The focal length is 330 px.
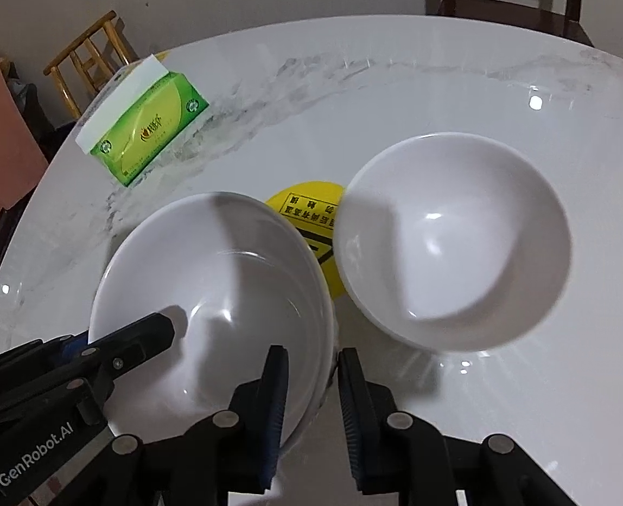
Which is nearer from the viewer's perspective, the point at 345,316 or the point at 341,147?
the point at 345,316

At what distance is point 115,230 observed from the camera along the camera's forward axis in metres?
0.312

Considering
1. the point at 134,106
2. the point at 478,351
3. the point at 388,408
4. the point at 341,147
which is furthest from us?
the point at 134,106

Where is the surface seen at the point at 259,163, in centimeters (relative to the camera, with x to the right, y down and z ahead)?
(-4.4, -7.7, 27.8)

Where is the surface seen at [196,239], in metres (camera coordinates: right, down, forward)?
(-0.055, -0.007, 0.154)

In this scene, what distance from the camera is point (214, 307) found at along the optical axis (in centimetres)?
17.1

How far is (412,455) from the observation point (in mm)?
61

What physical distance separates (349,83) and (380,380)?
0.861ft

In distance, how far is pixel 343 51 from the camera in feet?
1.045

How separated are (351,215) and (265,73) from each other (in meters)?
0.273

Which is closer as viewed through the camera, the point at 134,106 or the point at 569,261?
the point at 569,261

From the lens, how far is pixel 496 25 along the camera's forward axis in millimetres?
277

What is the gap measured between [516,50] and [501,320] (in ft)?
0.964

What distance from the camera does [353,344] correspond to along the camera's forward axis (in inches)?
7.52

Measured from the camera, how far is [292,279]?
15.4 centimetres

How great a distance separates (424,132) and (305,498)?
27.0 cm

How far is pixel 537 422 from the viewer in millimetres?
136

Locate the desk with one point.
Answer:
(588, 408)
